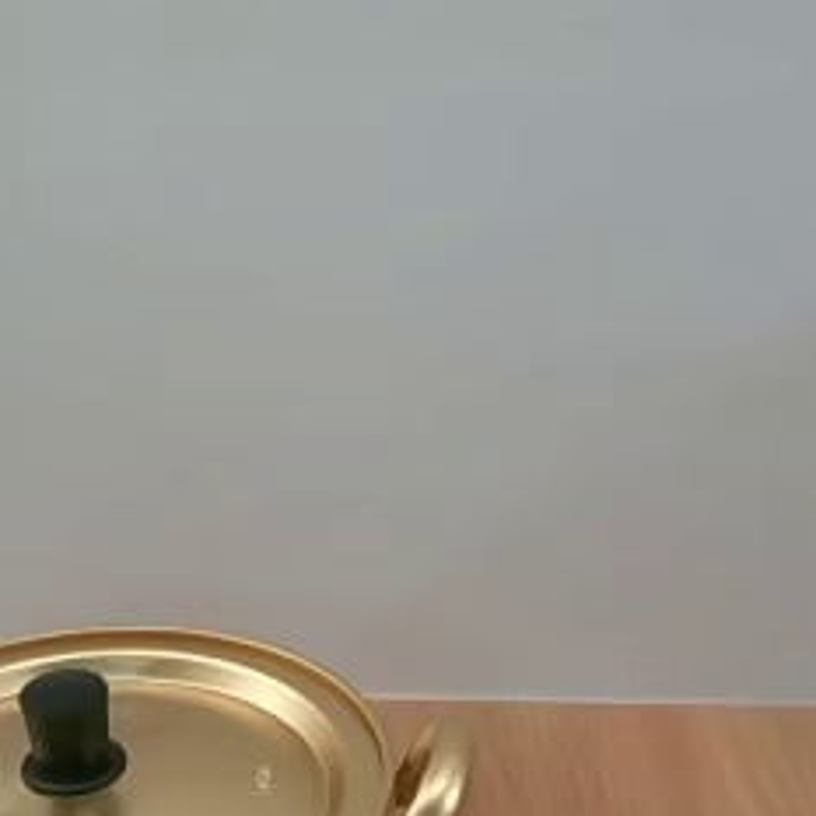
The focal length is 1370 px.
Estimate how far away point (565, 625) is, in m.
0.519
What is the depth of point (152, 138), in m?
0.443
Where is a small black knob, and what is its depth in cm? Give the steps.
Pixel: (68, 733)
Edge pixels: (68, 666), (74, 796)
Span in the image = sqrt((74 - 68)^2 + (796 - 666)^2) = 130 px
True span: about 3.3 cm
Depth = focal length * true span / span in the image = 1370 * 3.3 / 130 = 34.8 cm
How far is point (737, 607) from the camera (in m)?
0.511
